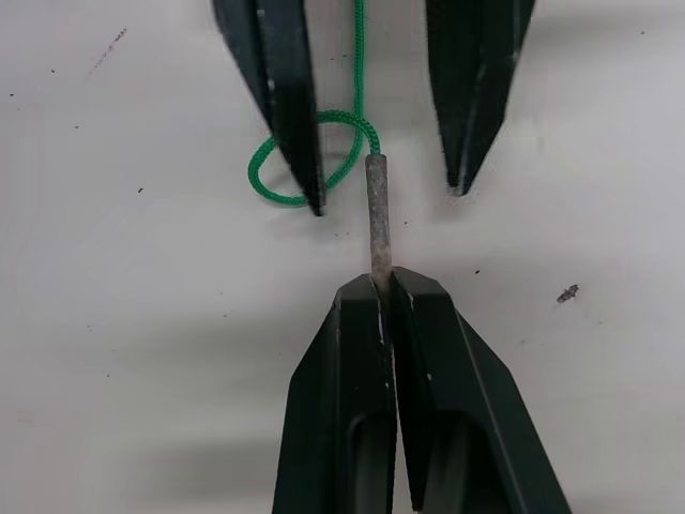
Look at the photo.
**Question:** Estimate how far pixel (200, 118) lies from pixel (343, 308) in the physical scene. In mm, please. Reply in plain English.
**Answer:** About 76 millimeters, straight-line.

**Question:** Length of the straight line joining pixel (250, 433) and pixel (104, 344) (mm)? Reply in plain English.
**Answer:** Best guess: 45 millimeters.

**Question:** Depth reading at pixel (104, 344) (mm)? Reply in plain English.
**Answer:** Its depth is about 109 millimeters.

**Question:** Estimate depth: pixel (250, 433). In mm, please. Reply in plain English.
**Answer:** The depth is 106 millimeters.

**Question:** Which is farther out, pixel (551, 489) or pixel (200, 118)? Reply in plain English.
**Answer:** Pixel (200, 118) is the more distant one.

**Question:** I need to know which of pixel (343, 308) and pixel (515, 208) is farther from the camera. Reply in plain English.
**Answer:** The more distant is pixel (515, 208).

